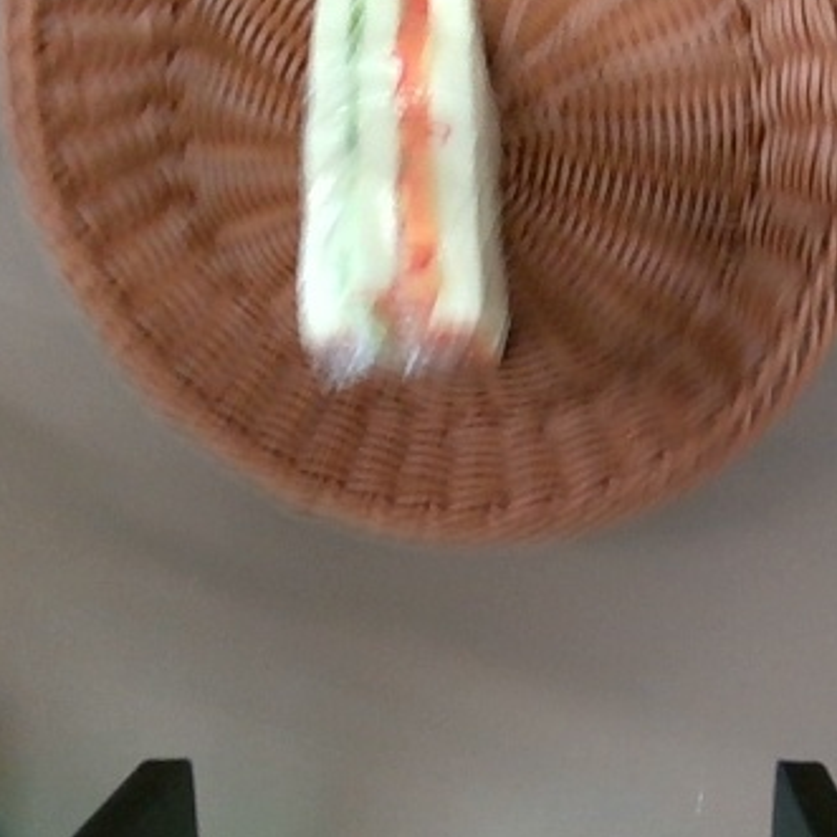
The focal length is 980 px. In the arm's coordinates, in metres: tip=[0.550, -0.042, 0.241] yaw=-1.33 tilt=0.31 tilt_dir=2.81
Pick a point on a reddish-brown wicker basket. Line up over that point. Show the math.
Reddish-brown wicker basket: pixel (691, 41)
Going straight down, the gripper lands at: (635, 340)
Gap right in the picture: about 0.018 m
Gap up in the picture: about 0.108 m
Picture right, in the arm's axes = (cos(yaw), sin(yaw)) = (cos(-1.33), sin(-1.33)) = (0.238, -0.971)
Picture up, in the arm's axes = (-sin(yaw), cos(yaw)) = (0.971, 0.238)
Move = gap right * picture right + gap up * picture up = 0.018 * (0.238, -0.971) + 0.108 * (0.971, 0.238) = (0.109, 0.008) m
Goal = tip + move = (0.550, -0.042) + (0.109, 0.008) = (0.659, -0.034) m
Distance to move = sqrt(0.109^2 + 0.008^2) = 0.109 m
Already lined up (within 0.02 m)? 0.109 >= 0.02, so no
